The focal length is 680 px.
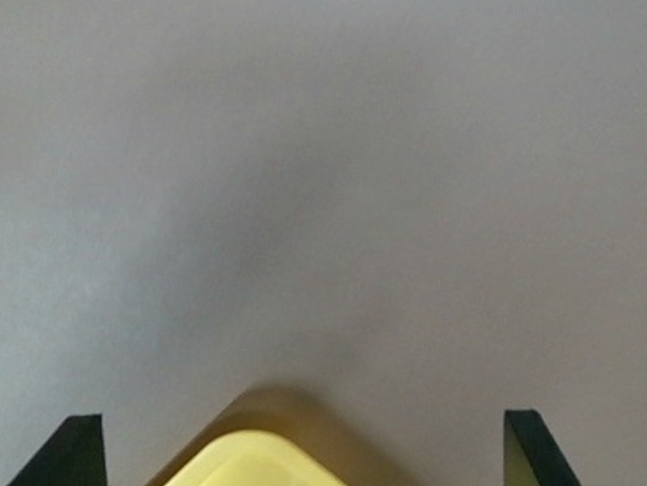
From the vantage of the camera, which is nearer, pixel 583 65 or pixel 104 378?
pixel 583 65

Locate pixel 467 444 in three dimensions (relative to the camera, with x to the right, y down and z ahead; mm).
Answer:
(90, 124, 430)

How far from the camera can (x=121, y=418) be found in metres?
0.429

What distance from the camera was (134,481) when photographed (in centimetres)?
44.5

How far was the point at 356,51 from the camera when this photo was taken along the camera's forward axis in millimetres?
345

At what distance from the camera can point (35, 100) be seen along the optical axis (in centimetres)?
35.8

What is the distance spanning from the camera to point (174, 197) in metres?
0.376

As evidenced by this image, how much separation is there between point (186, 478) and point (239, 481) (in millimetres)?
41

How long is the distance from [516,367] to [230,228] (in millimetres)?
188

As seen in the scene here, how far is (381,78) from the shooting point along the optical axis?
1.145 ft

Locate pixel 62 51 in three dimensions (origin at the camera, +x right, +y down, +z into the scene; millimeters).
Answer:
(-135, -99, 348)

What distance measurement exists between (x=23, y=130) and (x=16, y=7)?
0.064m

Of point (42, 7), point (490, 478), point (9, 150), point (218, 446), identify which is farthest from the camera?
point (490, 478)

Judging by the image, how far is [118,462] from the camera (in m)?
0.440

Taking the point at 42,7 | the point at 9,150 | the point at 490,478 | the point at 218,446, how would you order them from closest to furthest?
the point at 42,7, the point at 9,150, the point at 218,446, the point at 490,478

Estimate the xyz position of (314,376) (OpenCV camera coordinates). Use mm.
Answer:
(-5, 79, 415)

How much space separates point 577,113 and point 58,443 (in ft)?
0.999

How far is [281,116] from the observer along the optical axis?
1.174ft

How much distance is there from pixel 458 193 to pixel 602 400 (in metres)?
0.163

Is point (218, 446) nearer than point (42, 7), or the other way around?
point (42, 7)

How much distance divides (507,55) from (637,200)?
11.2 centimetres

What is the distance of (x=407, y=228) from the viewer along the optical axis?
37.9 centimetres

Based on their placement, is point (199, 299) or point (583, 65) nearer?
point (583, 65)
